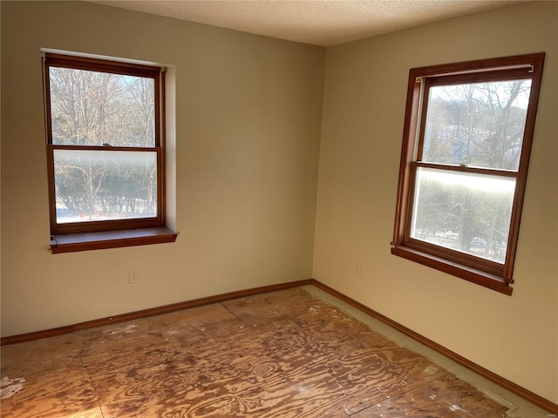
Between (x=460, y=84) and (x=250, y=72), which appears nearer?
(x=460, y=84)

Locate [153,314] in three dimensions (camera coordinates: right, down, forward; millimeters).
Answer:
(-1030, 872, 3289)

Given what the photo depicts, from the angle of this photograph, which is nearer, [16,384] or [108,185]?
[16,384]

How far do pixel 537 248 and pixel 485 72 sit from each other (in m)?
1.16

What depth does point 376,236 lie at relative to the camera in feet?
11.1

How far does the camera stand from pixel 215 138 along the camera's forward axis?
11.0ft

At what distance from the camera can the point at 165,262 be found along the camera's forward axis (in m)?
3.30

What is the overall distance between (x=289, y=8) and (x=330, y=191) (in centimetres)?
173

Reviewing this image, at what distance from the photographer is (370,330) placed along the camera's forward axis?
126 inches

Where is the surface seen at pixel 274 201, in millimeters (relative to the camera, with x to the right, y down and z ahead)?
(-45, -70, 3787)

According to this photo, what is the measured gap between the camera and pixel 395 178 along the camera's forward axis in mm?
3166

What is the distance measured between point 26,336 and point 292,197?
2410 mm

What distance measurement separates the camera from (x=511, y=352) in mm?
2494

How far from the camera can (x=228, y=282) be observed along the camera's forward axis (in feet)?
12.0

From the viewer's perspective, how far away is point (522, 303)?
242cm

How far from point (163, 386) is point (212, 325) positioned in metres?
0.81

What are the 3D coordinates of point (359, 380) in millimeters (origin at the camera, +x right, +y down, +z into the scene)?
(513, 1095, 2541)

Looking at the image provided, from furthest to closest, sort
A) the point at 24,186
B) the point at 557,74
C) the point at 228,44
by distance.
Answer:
the point at 228,44 → the point at 24,186 → the point at 557,74

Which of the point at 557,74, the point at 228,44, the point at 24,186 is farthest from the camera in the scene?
the point at 228,44

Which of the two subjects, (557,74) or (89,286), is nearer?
(557,74)

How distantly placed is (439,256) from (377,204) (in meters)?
0.67

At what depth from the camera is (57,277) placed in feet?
9.43

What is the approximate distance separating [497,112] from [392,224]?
1.10m
